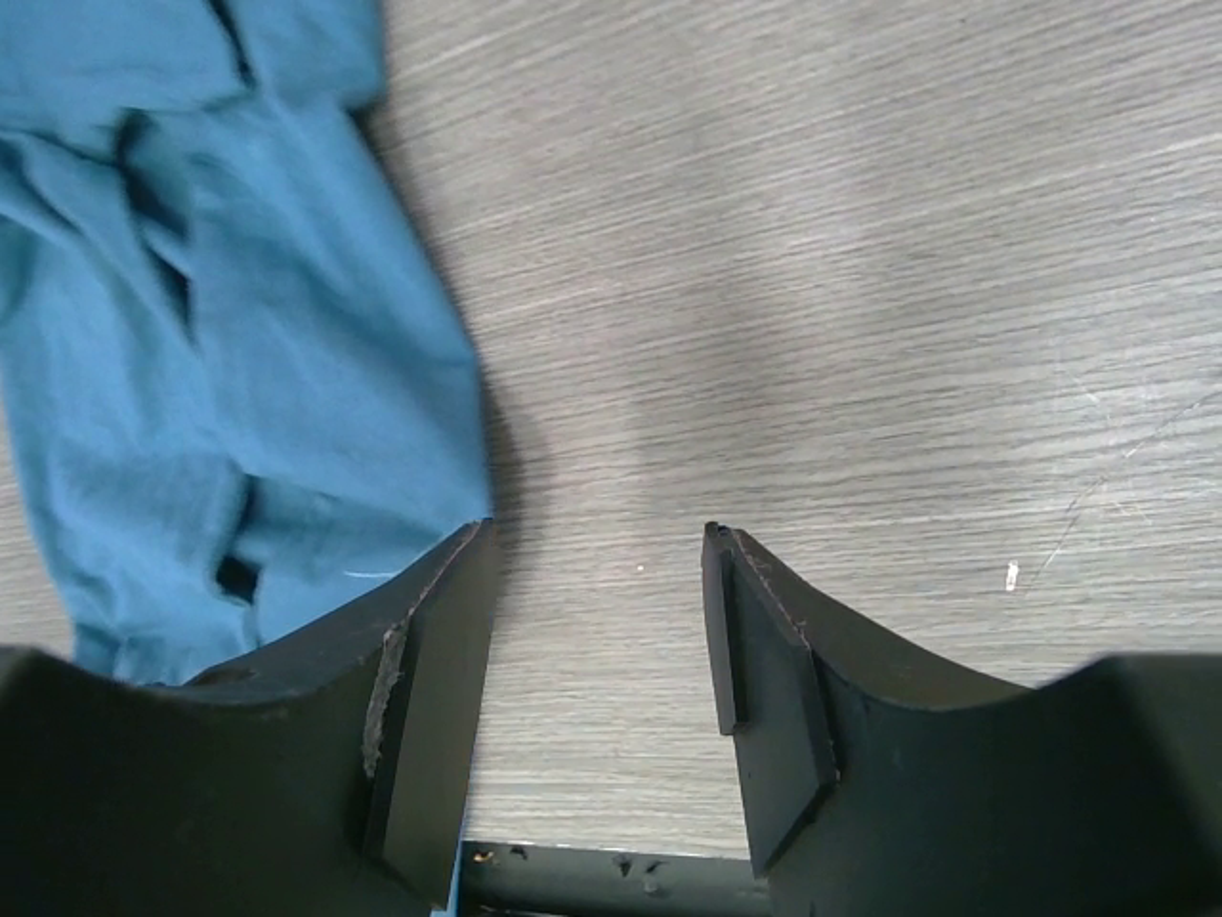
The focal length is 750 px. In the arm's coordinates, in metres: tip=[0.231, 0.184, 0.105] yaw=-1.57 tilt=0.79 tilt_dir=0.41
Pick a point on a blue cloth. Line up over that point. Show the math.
Blue cloth: pixel (239, 358)
Spot straight below the gripper: (713, 472)
Error right in the image ≈ -0.171 m
Error up in the image ≈ 0.033 m
Image right, in the arm's axes = (cos(yaw), sin(yaw)) = (cos(-1.57), sin(-1.57)) = (0.001, -1.000)
Image up, in the arm's axes = (-sin(yaw), cos(yaw)) = (1.000, 0.001)
Move = error right · image right + error up · image up = -0.171 · (0.001, -1.000) + 0.033 · (1.000, 0.001) = (0.033, 0.171) m
Goal = tip + move = (0.231, 0.184) + (0.033, 0.171) = (0.264, 0.355) m
Distance to move = √(0.033² + 0.171²) = 0.174 m
Lined up already (within 0.02 m)? 0.174 ≥ 0.02, so no
